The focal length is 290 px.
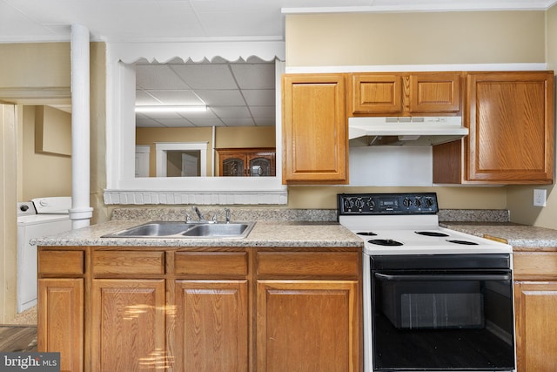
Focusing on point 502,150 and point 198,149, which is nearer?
point 502,150

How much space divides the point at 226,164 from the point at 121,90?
11.8ft

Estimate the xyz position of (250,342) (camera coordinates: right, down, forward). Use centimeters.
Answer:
(-15, 81, 149)

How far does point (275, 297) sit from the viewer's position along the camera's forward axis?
1.50m

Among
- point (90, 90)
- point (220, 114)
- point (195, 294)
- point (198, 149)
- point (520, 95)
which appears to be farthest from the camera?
point (198, 149)

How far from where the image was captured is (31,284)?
9.17 ft

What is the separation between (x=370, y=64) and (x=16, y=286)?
3.57 meters

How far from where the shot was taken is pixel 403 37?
200 cm

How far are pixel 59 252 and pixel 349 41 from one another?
221 centimetres

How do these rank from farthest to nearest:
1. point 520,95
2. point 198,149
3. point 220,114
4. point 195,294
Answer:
point 198,149 → point 220,114 → point 520,95 → point 195,294

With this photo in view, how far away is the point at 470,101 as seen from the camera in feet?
5.88

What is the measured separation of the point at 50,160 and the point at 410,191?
420 cm

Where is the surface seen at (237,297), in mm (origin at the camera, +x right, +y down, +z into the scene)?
(-216, 583, 1503)

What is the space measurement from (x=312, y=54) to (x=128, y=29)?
1.40 m

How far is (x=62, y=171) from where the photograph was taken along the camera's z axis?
3.85m

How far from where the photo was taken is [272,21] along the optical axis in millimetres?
2078

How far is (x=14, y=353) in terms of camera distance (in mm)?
1810

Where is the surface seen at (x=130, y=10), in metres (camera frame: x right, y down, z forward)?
(-1.01, -1.19, 1.95)

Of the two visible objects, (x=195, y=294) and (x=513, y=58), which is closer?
(x=195, y=294)

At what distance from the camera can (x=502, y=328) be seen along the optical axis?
54.8 inches

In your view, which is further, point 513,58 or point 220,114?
point 220,114

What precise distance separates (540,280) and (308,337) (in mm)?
1234

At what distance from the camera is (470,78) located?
5.89 feet
